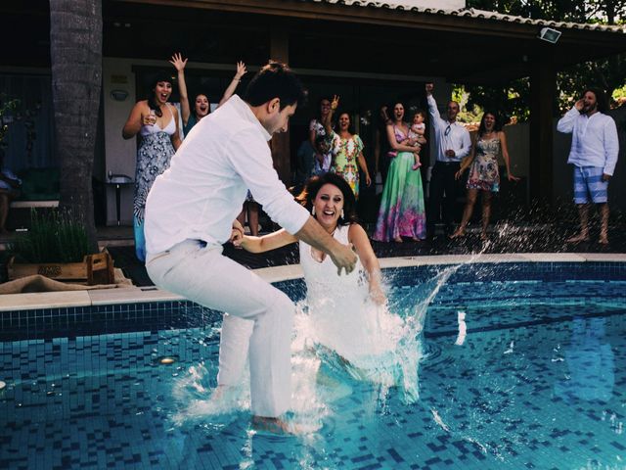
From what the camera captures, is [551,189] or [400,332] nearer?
[400,332]

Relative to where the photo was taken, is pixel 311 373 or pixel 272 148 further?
pixel 272 148

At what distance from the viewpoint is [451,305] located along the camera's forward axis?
6121 mm

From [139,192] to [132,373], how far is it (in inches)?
117

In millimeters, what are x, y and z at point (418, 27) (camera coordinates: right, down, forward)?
(1396, -2746, 9188)

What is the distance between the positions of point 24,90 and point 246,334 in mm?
10477

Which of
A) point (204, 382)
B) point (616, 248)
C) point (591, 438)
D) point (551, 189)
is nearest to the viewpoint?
point (591, 438)

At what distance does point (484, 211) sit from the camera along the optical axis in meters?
9.07

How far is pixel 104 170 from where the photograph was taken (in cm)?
1148

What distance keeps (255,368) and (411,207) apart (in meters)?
6.24

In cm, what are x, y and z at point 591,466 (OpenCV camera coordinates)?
(107, 89, 267)

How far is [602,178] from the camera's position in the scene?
27.7ft

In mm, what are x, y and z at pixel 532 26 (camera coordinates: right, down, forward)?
(3086, -2921, 9727)

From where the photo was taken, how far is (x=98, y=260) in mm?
5559

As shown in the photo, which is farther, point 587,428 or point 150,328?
point 150,328

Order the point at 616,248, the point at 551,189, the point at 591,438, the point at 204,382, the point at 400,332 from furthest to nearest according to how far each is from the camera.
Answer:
1. the point at 551,189
2. the point at 616,248
3. the point at 400,332
4. the point at 204,382
5. the point at 591,438

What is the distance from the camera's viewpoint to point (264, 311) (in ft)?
8.88

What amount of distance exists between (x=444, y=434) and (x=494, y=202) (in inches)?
325

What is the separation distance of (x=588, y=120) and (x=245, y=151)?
23.2 feet

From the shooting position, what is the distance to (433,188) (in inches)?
359

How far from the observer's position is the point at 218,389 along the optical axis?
3156 mm

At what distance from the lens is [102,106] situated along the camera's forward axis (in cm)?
1122

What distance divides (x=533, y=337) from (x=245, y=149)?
314 cm
